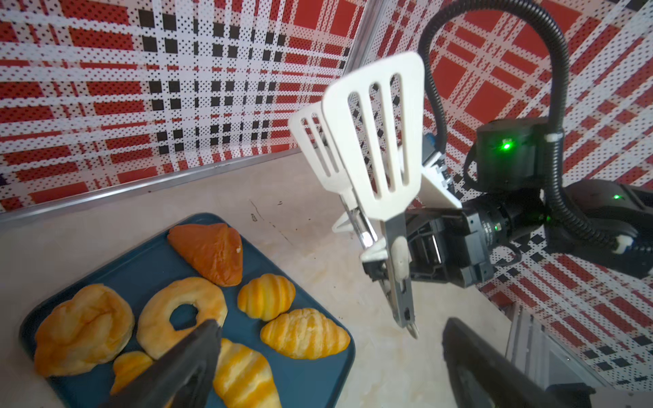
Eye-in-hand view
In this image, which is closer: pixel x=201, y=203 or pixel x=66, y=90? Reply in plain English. I'd say pixel x=66, y=90.
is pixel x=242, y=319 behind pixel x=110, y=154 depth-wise nope
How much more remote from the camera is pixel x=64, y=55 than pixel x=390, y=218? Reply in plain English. Around 156 mm deeper.
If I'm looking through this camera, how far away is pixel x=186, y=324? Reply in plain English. Roughly 332 mm.
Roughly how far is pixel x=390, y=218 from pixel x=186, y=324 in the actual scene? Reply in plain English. Estimated: 343 mm.
